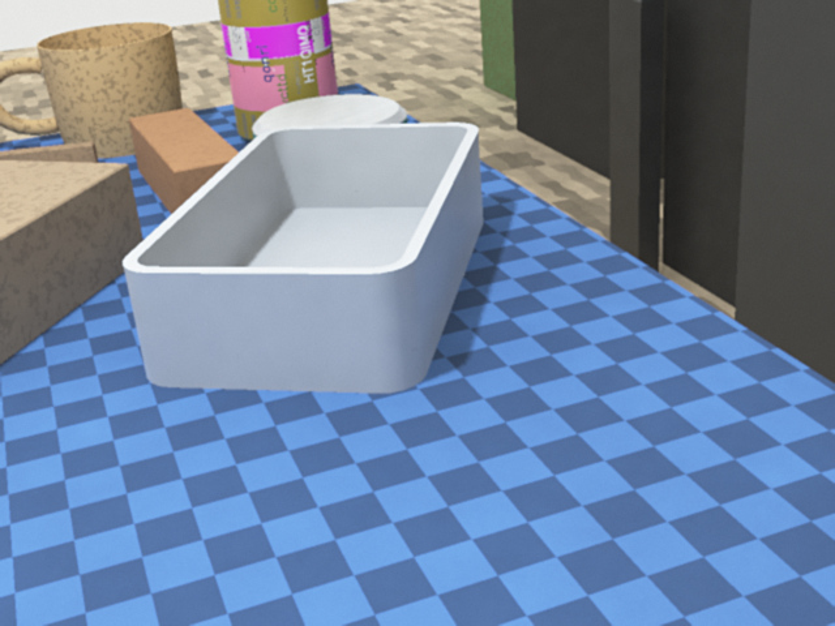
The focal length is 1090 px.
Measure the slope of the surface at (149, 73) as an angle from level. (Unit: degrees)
89

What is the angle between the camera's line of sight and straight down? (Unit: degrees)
65

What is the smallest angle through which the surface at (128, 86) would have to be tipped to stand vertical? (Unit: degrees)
1

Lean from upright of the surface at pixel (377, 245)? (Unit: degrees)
90

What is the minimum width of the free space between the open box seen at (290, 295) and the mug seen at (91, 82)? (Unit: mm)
168

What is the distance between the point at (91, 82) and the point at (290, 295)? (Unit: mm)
345

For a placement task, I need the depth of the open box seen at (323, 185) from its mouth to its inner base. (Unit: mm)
41

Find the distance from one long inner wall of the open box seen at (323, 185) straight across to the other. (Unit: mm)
98

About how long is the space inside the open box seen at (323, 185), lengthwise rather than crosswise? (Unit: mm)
169

